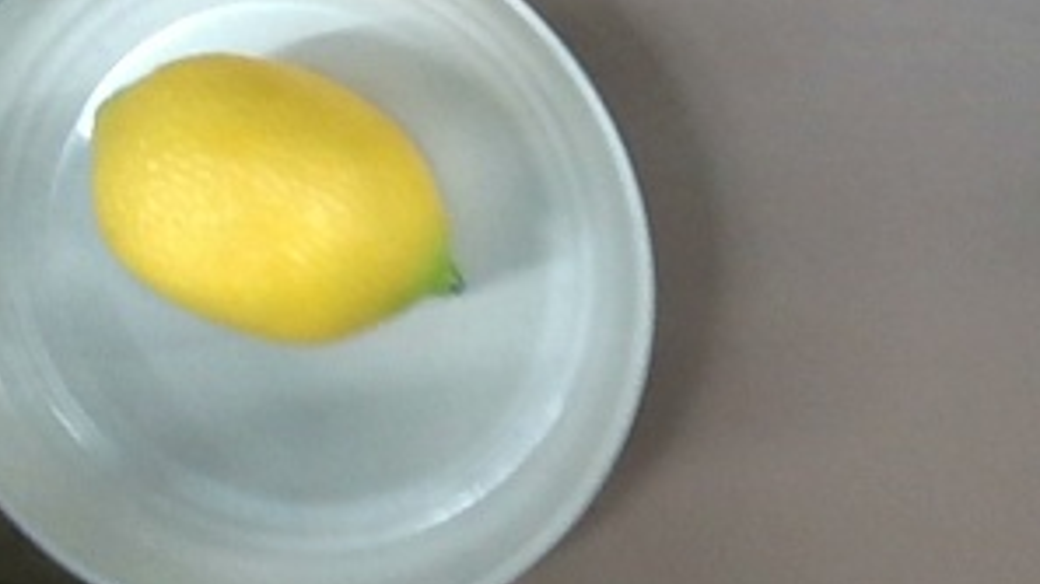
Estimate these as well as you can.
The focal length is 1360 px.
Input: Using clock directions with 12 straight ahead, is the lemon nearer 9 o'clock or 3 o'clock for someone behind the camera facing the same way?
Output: 9 o'clock.
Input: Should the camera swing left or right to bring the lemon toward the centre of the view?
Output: Left.
